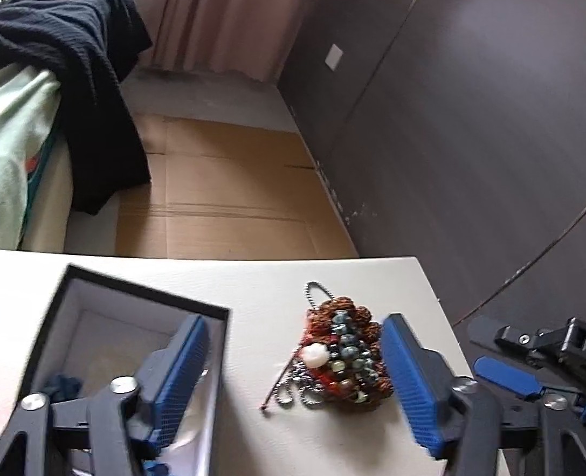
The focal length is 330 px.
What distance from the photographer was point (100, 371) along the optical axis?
16.8 centimetres

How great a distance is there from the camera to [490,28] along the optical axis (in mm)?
536

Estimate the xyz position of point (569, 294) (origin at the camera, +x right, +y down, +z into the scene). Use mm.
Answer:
(482, 101, 425)

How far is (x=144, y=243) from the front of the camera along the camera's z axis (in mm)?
738

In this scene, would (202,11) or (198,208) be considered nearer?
(198,208)

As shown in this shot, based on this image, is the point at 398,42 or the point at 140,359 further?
the point at 398,42

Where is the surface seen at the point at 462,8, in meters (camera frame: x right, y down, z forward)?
(0.415, -0.558, 0.590)

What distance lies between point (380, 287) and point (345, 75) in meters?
0.948

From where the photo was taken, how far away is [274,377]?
22.2cm

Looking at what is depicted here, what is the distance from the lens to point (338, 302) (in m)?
0.259

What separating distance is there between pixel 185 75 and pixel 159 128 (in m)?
0.454

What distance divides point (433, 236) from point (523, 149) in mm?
296

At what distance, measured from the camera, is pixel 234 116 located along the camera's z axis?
1.231 m

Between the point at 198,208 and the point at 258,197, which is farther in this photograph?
the point at 258,197

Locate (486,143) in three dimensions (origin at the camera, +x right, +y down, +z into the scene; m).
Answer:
(0.405, -0.196, 0.590)

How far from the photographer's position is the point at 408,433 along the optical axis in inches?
8.74

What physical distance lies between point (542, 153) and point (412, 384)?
2.015ft

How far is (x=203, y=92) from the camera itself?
1270 millimetres

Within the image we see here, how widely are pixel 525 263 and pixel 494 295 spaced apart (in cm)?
9.7

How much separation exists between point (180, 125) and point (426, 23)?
861 mm

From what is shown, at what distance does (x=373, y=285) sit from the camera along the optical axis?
0.311 m

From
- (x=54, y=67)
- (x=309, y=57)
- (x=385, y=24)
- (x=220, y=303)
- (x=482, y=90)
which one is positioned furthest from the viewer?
(x=309, y=57)

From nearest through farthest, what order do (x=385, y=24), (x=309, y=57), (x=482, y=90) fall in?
(x=482, y=90) → (x=385, y=24) → (x=309, y=57)
